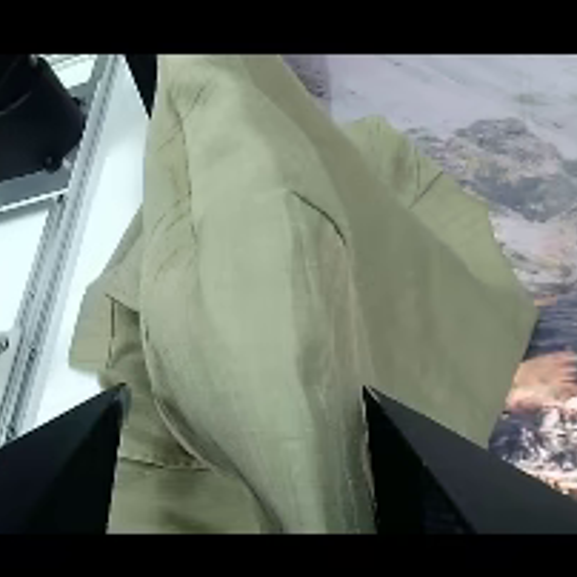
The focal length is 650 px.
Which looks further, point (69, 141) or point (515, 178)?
point (69, 141)

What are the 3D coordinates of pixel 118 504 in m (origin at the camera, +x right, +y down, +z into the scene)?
(-0.110, 0.140, 0.410)

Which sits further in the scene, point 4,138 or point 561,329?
point 4,138

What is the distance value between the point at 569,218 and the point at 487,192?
0.204ft

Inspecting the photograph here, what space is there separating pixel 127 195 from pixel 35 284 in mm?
126

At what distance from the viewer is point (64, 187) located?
68.4 centimetres

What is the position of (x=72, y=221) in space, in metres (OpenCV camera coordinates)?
(-0.218, -0.068, 0.655)

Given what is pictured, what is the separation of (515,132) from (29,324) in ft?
1.433

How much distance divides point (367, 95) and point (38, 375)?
0.384 meters

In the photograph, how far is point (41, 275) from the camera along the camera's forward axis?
61.5 centimetres

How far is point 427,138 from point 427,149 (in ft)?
0.044

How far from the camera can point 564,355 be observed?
0.407 metres

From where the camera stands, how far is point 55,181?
0.693 m

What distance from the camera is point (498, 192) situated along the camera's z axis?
1.659 feet

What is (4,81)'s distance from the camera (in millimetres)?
656

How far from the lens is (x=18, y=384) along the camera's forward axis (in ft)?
1.742

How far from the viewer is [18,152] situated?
69.5cm

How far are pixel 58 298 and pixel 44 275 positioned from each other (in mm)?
38

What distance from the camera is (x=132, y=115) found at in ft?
2.421

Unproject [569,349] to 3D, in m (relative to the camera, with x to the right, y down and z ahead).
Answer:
(0.170, 0.038, 0.409)
